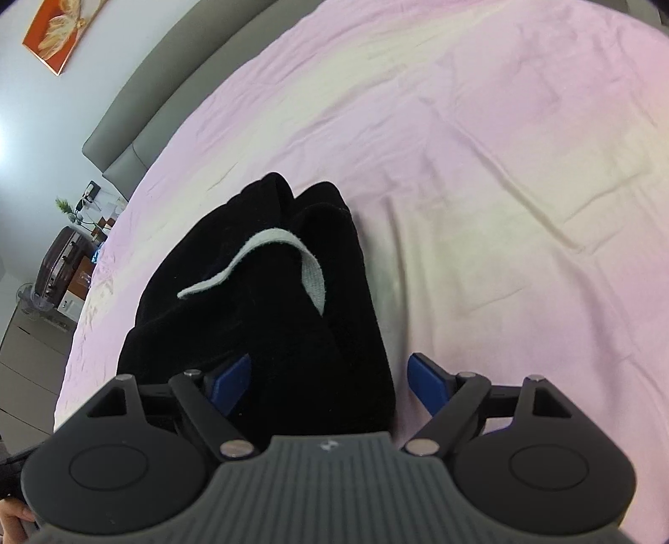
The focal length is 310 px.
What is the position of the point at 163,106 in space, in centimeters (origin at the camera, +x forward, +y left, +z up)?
(103.2, 70.6, 69.3)

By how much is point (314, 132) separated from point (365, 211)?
21.0 cm

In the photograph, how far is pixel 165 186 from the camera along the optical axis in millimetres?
745

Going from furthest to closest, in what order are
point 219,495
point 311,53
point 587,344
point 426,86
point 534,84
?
point 311,53 → point 426,86 → point 534,84 → point 587,344 → point 219,495

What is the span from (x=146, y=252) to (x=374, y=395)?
0.712 meters

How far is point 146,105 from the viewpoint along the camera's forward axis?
40.90 inches

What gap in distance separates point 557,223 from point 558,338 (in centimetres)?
7.1

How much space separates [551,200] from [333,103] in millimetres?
356

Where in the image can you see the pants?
(259, 318)

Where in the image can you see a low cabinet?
(27,352)

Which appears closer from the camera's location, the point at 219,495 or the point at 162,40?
the point at 219,495

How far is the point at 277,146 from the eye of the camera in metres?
0.451

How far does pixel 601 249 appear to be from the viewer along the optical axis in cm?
13.7

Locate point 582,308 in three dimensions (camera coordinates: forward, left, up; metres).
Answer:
(0.135, -0.140, -0.019)

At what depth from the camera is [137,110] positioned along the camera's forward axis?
105.3cm

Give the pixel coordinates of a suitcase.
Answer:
(56,260)

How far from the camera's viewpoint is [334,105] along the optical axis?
41.5 cm

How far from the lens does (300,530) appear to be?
0.115 ft

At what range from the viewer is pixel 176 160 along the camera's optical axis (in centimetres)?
74.8

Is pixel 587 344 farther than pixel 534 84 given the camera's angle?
No

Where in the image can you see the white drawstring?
[314,278]
